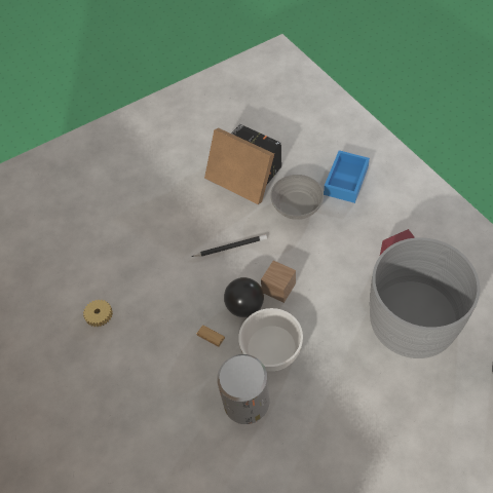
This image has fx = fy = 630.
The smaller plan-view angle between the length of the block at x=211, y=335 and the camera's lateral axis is 32 deg.
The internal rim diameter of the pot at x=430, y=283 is 6.3 inches.
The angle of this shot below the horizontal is 56 deg.
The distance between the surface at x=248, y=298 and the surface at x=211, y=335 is 3.7 inches.
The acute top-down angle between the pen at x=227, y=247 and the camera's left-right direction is 16 deg.
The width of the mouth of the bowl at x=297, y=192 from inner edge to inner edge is 3.8 inches.
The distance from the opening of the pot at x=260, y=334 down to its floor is 1.6 inches.
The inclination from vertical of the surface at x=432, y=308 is 90 deg.
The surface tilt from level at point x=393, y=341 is 85 deg.
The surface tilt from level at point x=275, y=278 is 1 deg.
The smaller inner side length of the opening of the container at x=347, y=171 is 2.1 inches.
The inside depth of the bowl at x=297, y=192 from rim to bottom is 1.2 inches.
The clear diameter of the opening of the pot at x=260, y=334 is 3.9 inches.
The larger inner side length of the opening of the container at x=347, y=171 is 3.4 inches.
